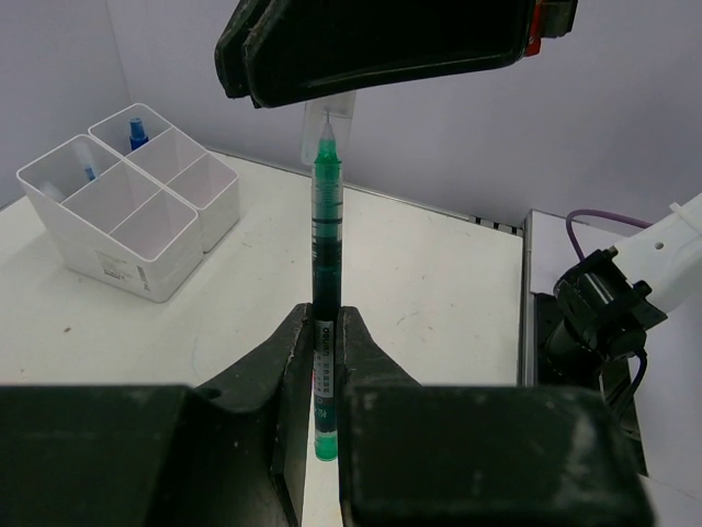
[request] How far do you reckon the spot at <394, 314> is from the spot at <206, 320>? Answer in centimeters.
[reply] ~22 cm.
[request] Distance of the spot at <495, 327> from the lens? Answer in centimeters.
[reply] ~53 cm.
[request] How far is the spot at <117, 142> from me, looking through this camera? Answer in centimeters.
[reply] ~53 cm.
[request] which one is more distant the spot at <530, 98> or the spot at <206, 320>
[reply] The spot at <530, 98>.
[request] How much distance separates the camera from the spot at <641, 414>? Answer in centimeters.
[reply] ~47 cm.
[request] For this image, determine the depth of the spot at <305, 433>. Answer in centimeters.
[reply] ~10 cm.
[request] Tell me how far into the scene the spot at <394, 314> sits, measured from the camera. Answer in centimeters.
[reply] ~53 cm.
[request] How far would I have to move to get from the spot at <530, 98> to the spot at <305, 433> in a straight line? Answer in centimeters.
[reply] ~62 cm.
